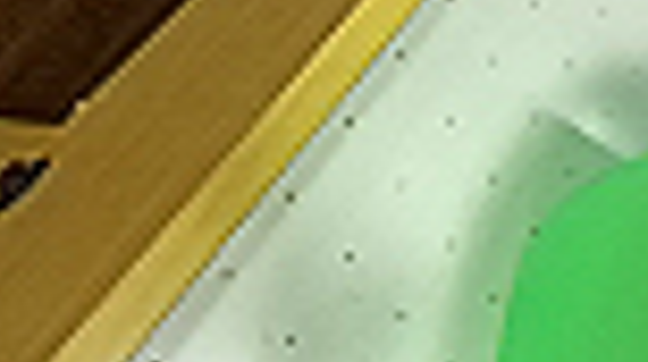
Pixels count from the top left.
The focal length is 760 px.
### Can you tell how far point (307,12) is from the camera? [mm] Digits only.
197

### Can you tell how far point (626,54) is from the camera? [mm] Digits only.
264

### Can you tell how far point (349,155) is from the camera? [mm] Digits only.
201

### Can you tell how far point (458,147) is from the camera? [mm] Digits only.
223

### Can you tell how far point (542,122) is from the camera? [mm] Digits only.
242

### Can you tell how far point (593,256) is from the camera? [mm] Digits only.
192

